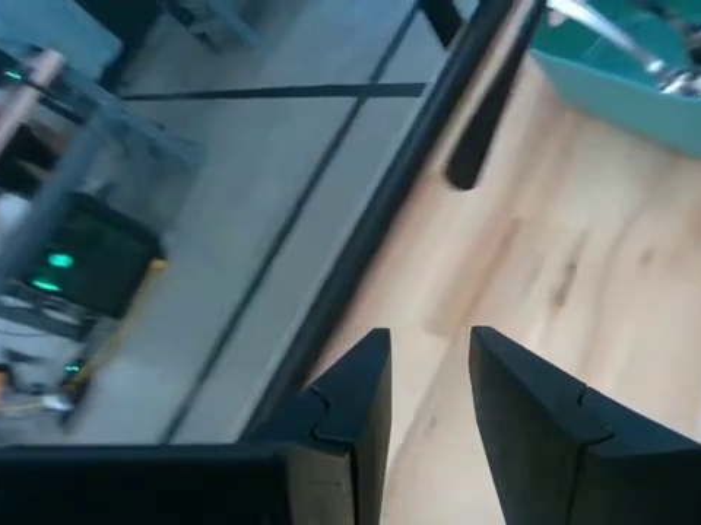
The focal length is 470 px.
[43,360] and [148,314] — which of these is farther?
[43,360]

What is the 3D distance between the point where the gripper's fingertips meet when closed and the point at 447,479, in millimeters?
175

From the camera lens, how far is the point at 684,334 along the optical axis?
0.684ft

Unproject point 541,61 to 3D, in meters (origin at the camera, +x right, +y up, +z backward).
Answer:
(0.115, 0.121, -0.275)

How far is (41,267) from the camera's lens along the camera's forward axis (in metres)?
2.38

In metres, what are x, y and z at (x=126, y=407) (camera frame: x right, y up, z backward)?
(-0.997, -0.651, -2.193)

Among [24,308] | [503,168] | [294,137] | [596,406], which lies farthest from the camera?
[24,308]

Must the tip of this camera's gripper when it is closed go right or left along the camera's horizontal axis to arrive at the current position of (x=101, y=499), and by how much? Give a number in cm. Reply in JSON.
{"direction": "left", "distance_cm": 3.9}

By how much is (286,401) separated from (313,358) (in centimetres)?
3.6

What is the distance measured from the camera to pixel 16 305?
2.52m

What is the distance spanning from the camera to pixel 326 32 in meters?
2.66

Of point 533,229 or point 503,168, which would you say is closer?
point 533,229

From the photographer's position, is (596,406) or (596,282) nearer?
(596,406)

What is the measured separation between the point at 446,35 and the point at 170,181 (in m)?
2.80

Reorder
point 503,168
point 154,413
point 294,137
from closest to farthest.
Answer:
point 503,168 → point 154,413 → point 294,137

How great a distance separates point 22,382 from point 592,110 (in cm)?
328.7

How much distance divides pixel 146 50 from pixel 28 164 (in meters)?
2.11

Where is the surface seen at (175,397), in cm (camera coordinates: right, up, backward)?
(-70.7, -55.2, -198.9)

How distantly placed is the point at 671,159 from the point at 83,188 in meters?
2.87

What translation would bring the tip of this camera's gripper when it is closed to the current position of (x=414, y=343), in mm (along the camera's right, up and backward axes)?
(22, -32, -197)

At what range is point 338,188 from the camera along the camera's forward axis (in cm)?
192.8

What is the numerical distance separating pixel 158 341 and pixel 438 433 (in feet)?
7.32

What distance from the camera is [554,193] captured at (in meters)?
0.29

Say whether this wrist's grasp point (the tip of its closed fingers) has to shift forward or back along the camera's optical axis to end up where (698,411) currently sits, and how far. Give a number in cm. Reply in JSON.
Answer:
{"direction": "forward", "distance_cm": 8.4}

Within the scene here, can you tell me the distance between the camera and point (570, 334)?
0.24m

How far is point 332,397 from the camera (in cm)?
7.1

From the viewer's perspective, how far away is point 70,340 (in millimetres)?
2691
